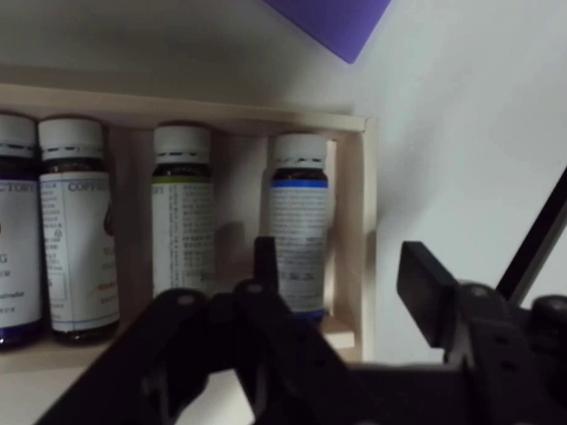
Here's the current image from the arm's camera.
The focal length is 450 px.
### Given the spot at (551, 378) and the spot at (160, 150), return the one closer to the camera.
the spot at (551, 378)

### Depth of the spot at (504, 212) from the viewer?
24.1 centimetres

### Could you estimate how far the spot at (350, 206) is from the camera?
19.5 centimetres

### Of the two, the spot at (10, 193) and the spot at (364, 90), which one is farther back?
the spot at (364, 90)

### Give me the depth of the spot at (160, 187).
16.1 centimetres

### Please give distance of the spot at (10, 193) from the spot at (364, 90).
15.4 centimetres

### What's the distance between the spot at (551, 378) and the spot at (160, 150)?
13.8 centimetres

